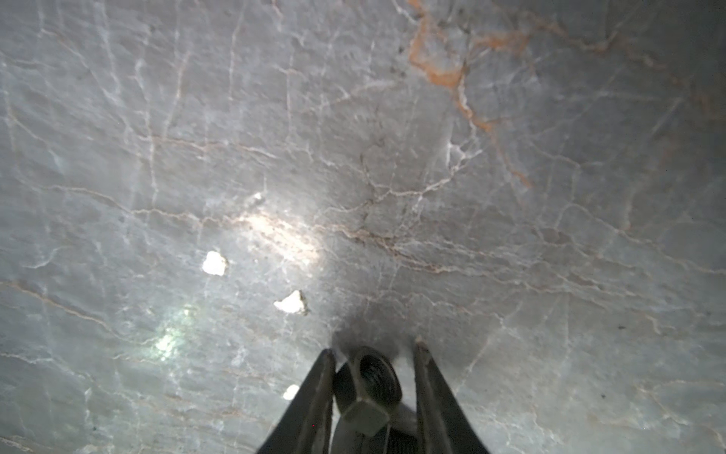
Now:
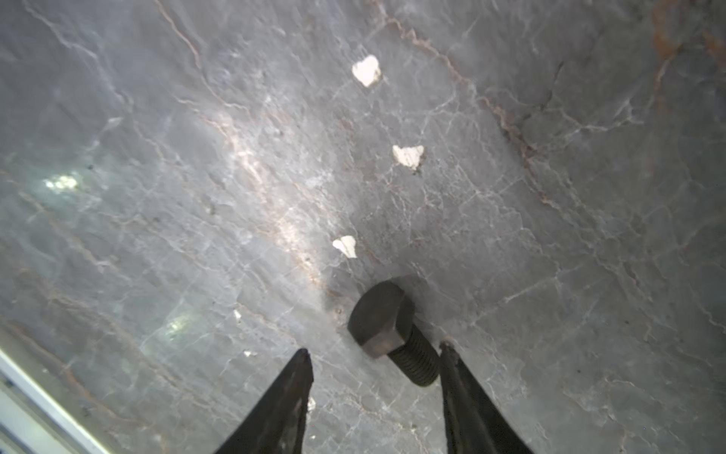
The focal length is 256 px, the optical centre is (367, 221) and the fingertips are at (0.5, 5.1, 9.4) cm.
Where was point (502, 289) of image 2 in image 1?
[458, 363]
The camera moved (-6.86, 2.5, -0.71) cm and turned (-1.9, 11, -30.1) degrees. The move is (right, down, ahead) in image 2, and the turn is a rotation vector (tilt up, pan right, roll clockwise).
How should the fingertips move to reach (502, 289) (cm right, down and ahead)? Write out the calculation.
In image 1: (458, 363)
Lens distortion: small
Without the rotation = (458, 363) rotated by (1.9, -11, 30.1) degrees = (330, 363)
Shift in x = 330 - 502 = -172 px
Pixels from centre = 330 - 367 = -37 px
Depth = (focal length * move right - pixels from centre * move ahead) / shift = (256 * (-6.86) - (-37) * (-0.71)) / (-172) = (-1756.16 - 26.27) / (-172) = -1782.43 / (-172) = 10.4 cm
Right of the camera ~ 5.5 cm
Down from the camera ~ 2.6 cm
Offset = (right, down, depth) - fingertips = (5.5, 2.6, 10.4) - (0.5, 5.1, 9.4) = (5.0, -2.5, 1.0) cm
If I closed now, would that point be between the fingertips? no
